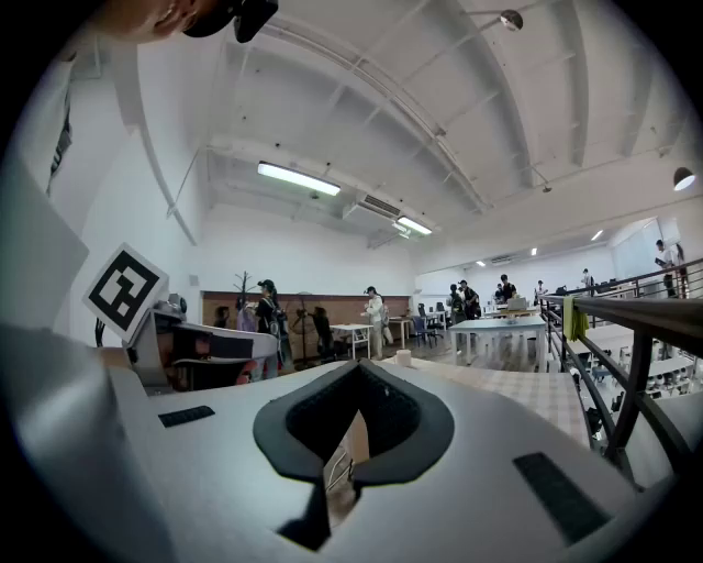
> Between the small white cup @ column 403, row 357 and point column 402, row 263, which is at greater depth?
Point column 402, row 263
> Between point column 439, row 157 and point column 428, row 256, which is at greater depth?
Point column 428, row 256
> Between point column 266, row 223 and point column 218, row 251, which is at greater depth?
Point column 266, row 223
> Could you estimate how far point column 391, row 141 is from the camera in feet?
6.7 ft
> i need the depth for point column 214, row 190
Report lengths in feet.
7.4 ft
